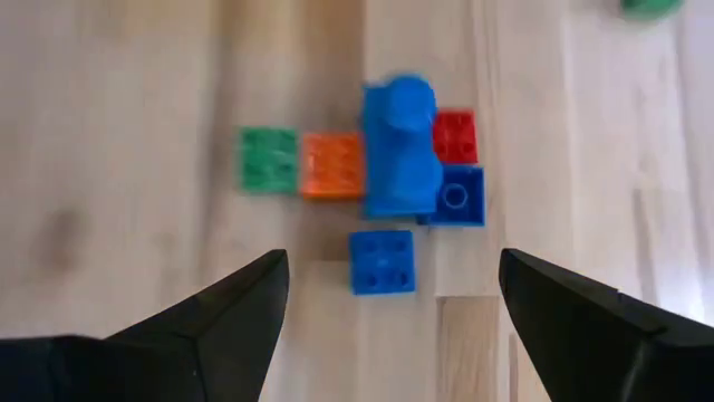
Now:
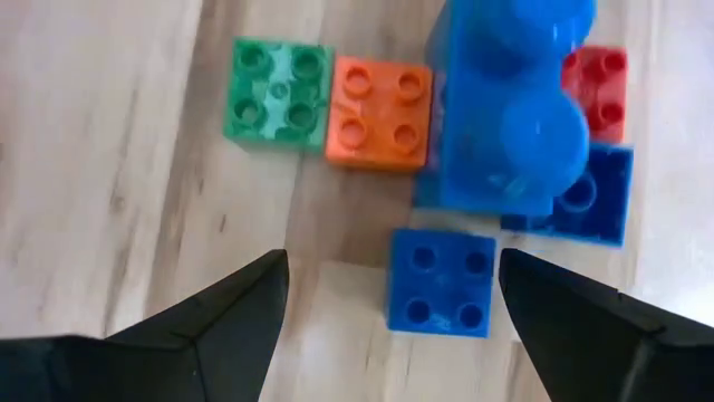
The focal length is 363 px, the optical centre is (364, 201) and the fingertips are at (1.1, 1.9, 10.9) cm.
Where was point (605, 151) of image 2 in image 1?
[467, 171]
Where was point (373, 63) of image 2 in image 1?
[323, 135]
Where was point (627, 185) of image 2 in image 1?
[483, 189]
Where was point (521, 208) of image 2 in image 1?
[414, 209]
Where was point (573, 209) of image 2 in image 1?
[454, 206]
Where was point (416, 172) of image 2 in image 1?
[359, 197]
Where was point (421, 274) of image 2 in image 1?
[369, 258]
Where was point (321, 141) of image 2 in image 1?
[299, 185]
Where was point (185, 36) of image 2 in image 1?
[201, 125]
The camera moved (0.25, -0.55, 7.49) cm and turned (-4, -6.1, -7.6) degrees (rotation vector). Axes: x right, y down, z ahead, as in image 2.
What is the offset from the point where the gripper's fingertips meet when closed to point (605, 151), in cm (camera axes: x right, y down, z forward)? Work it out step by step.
In image 1: (467, 171)
Lens distortion: small
Without the rotation = (467, 171) rotated by (4, 6.1, 7.6) degrees = (516, 161)
Shift in x = 516 - 605 = -89 px
Pixels from centre = 516 - 364 = 152 px
Depth = (focal length * move right - pixels from centre * move ahead) / shift = (363 * 0.25 - 152 * 7.49) / (-89) = (90.75 - 1138.48) / (-89) = -1047.73 / (-89) = 11.8 cm
Right of the camera = (x - centre x) * depth / focal length = (605 - 364) * 11.8 / 363 = 7.8 cm
Down from the camera = (y - centre y) * depth / focal length = (151 - 201) * 11.8 / 363 = -1.6 cm
From the fingertips = (right, down, depth) - fingertips = (7.8, -1.6, 11.8) - (1.1, 1.9, 10.9) = (6.7, -3.5, 0.9) cm
Would the fingertips close on that exact spot? no
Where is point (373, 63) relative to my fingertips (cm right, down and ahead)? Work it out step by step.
In image 1: (323, 135)
Lens distortion: small
Without the rotation = (323, 135) rotated by (4, 6.1, 7.6) degrees = (372, 107)
Shift in y = 107 - 63 = 44 px
Pixels from centre = 107 - 201 = -94 px
Depth = (focal length * move down - pixels from centre * move ahead) / shift = (363 * (-0.55) - (-94) * 7.49) / 44 = (-199.65 - (-704.06)) / 44 = 504.41 / 44 = 11.5 cm
Right of the camera = (x - centre x) * depth / focal length = (373 - 364) * 11.5 / 363 = 0.3 cm
Down from the camera = (y - centre y) * depth / focal length = (63 - 201) * 11.5 / 363 = -4.4 cm
From the fingertips = (right, down, depth) - fingertips = (0.3, -4.4, 11.5) - (1.1, 1.9, 10.9) = (-0.8, -6.3, 0.6) cm
Would the fingertips close on that exact spot? no
